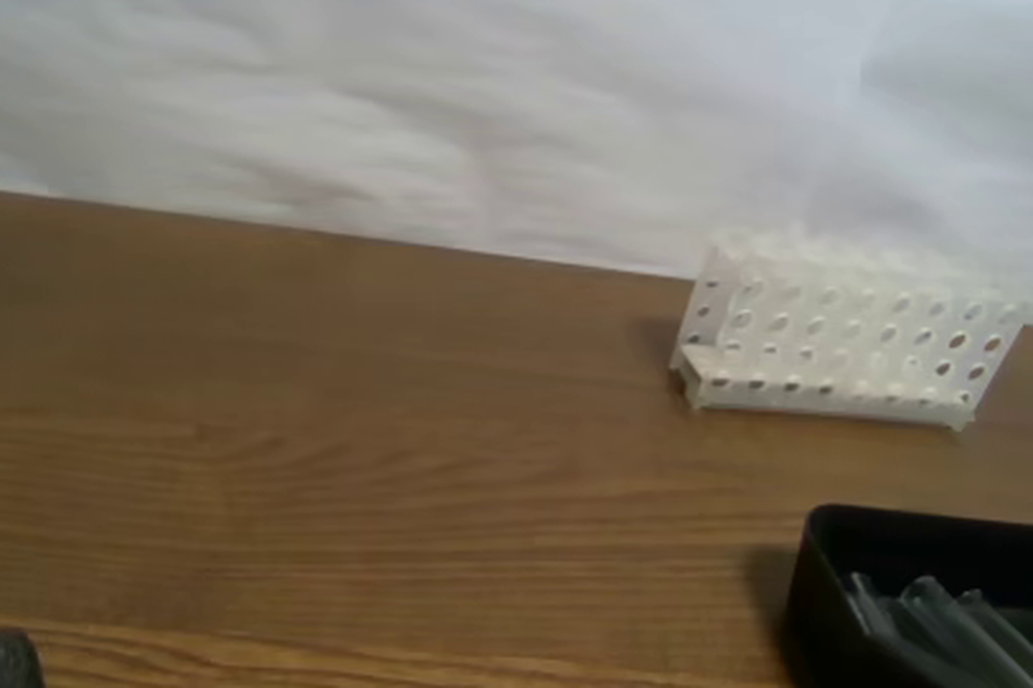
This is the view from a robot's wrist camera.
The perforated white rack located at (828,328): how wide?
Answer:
I'd say 9.5 centimetres.
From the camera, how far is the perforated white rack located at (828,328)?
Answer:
Maybe 46.2 centimetres.
